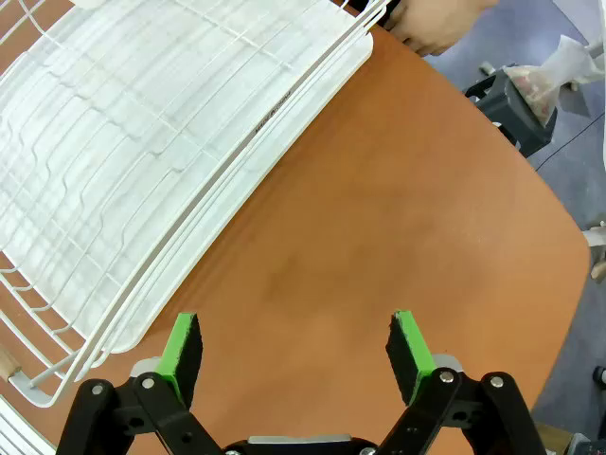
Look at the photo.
Can you see whether pixel column 589, row 164 or pixel column 260, row 183 is farther from the camera?
Options: pixel column 589, row 164 | pixel column 260, row 183
Answer: pixel column 589, row 164
Depth estimate for pixel column 476, row 351, please.
Options: 701 mm | 331 mm
Answer: 331 mm
depth of pixel column 452, row 327
Options: 550 mm | 329 mm | 197 mm | 921 mm
Answer: 329 mm
